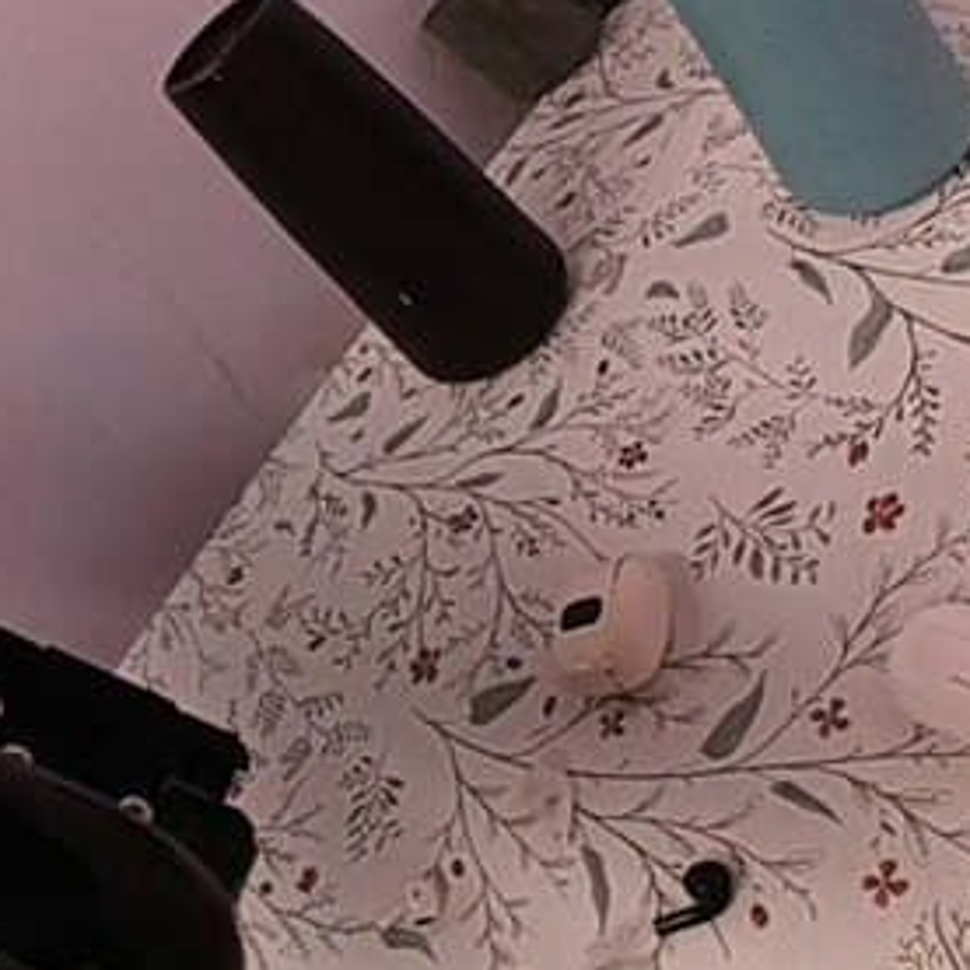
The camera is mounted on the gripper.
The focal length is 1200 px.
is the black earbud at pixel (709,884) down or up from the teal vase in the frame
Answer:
down
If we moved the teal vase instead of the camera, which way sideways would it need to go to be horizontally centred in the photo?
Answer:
left
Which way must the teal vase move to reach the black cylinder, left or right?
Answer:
left
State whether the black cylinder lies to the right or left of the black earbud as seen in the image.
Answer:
left
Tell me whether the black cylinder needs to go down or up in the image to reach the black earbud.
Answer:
down
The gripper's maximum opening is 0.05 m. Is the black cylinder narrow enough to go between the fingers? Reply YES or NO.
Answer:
NO
